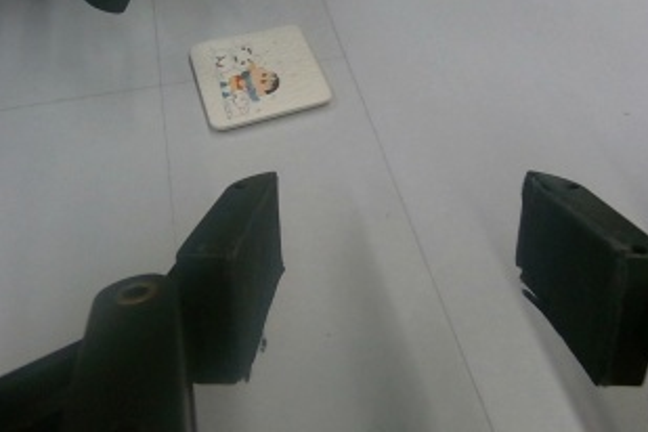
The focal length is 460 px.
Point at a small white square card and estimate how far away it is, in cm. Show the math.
Position in the image: (256, 70)
Opposite edges: (201, 90), (314, 59)
Size in pixels = √((314 - 201)² + (90 - 59)²) = 117 px
Real size ≈ 5.6 cm
Depth = focal length · real size / size in pixels = 460 · 5.6 / 117 = 22.0 cm
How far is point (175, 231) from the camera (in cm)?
18.0
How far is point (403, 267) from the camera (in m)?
0.177
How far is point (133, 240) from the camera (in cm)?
17.6
